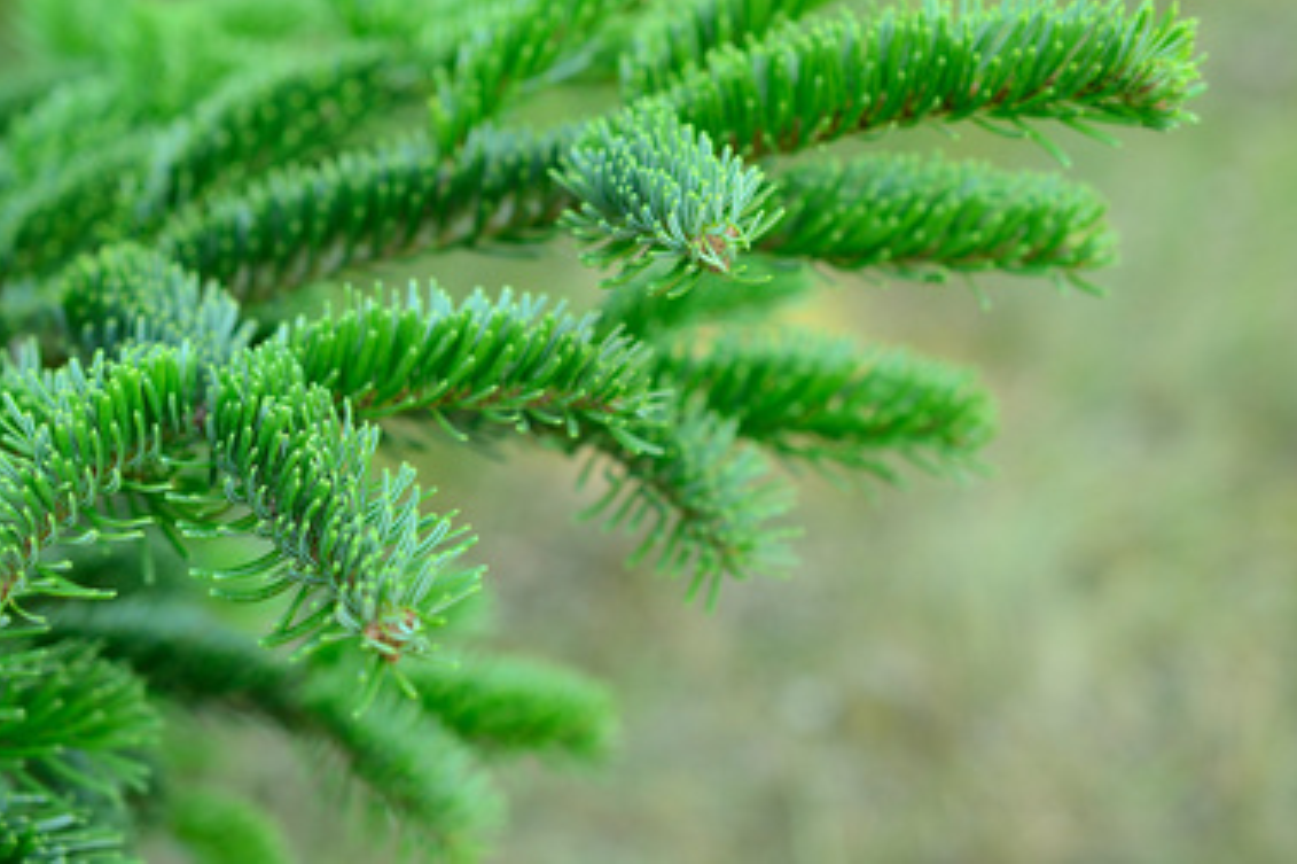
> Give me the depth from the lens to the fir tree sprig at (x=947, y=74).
0.335 metres
